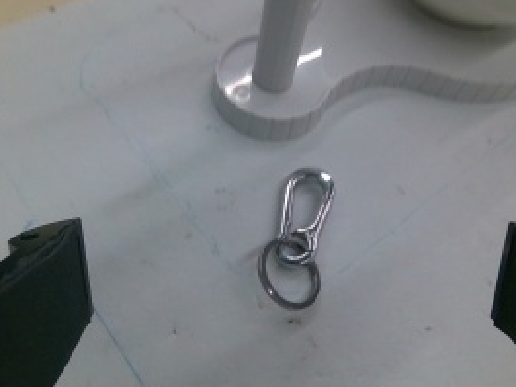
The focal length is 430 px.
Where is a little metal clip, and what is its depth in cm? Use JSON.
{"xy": [292, 247], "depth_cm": 18.5}
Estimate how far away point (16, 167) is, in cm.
18.7
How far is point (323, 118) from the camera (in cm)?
22.0
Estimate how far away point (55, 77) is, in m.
0.211
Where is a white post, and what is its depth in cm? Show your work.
Position in the image: (298, 6)
Opposite edges: (261, 30), (304, 36)
Size in pixels = √((304 - 261)² + (36 - 30)²) = 43 px
Physical size ≈ 1.8 cm
Distance from the camera = focal length × physical size / size in pixels = 430 × 1.8 / 43 = 18.0 cm
